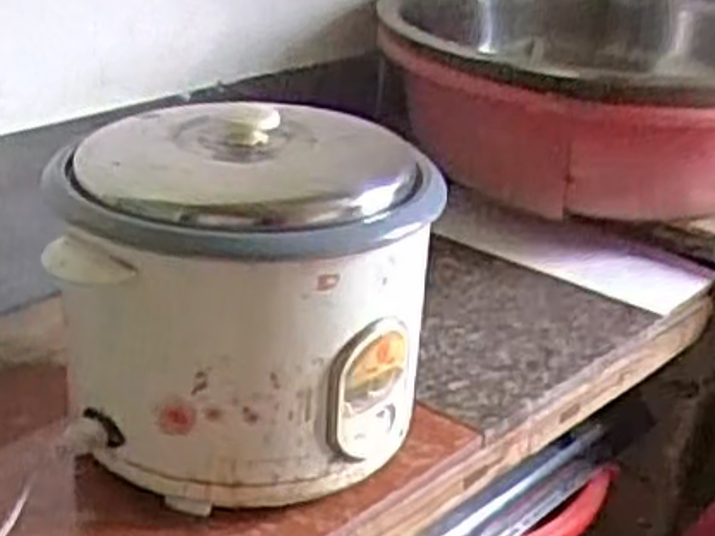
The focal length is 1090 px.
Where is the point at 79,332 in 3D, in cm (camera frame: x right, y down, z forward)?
(-20.0, 4.6, 76.9)

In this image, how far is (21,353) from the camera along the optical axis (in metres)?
1.07

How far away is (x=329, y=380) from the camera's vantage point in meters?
0.78

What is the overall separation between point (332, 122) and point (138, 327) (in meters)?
0.24

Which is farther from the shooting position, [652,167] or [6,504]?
[652,167]

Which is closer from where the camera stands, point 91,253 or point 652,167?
point 91,253

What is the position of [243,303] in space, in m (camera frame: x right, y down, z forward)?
(-0.076, 0.024, 0.724)

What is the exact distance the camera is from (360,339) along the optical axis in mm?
774

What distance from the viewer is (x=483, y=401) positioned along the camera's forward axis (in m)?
1.01

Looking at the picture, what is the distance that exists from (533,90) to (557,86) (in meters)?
0.03

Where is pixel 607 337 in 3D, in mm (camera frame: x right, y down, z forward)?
(250, 71, 1133)

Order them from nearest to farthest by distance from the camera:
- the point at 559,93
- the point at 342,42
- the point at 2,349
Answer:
the point at 2,349 < the point at 559,93 < the point at 342,42

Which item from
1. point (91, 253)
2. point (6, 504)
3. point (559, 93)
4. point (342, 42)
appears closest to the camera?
point (91, 253)

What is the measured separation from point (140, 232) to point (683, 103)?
68.0 cm

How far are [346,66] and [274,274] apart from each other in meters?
0.72

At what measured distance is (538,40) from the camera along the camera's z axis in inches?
62.42

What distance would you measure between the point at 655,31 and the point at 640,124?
615 millimetres

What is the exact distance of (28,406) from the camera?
0.94 metres

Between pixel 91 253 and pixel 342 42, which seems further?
pixel 342 42

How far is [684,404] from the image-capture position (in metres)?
1.46

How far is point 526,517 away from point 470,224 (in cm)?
34.4

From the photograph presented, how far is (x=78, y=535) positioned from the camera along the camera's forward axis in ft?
2.57

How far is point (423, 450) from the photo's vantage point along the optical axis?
924mm
